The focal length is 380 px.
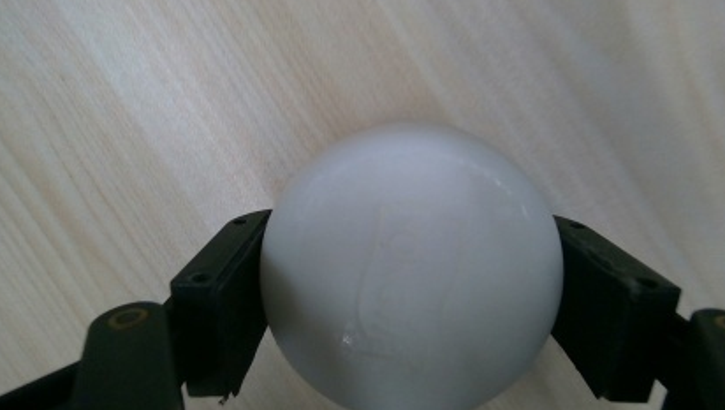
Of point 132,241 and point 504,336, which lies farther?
point 132,241

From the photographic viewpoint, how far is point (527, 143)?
11.5 centimetres

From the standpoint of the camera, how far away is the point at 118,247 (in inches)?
4.84

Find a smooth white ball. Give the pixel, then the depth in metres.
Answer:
[412, 273], 0.071 metres

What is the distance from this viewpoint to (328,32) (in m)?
0.112

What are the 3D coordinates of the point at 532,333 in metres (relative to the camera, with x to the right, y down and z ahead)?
(0.033, 0.025, 0.074)

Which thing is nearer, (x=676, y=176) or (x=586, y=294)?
(x=586, y=294)

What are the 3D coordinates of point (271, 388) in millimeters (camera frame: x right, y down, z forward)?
(-31, 62, 128)

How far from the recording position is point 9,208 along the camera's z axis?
4.80 inches

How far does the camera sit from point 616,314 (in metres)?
0.067

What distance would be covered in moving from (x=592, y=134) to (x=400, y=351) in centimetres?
8.9

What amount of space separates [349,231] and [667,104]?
0.352 ft

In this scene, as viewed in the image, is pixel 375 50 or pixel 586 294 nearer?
pixel 586 294

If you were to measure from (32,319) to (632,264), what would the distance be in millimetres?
173

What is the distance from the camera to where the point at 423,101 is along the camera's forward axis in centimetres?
11.4

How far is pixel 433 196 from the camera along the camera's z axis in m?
0.070

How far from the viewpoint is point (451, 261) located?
71mm

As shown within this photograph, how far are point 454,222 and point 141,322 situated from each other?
0.184ft
